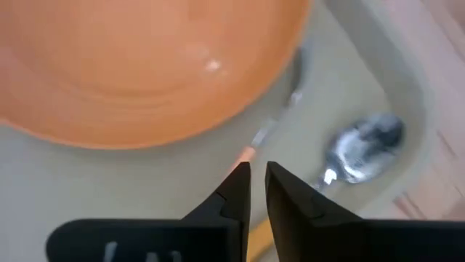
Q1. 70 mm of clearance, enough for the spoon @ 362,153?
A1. yes

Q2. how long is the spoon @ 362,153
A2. The longest side of the spoon @ 362,153 is approximately 81 mm.

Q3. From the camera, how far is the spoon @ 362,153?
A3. In camera coordinates, the spoon @ 362,153 has a depth of 179 mm.

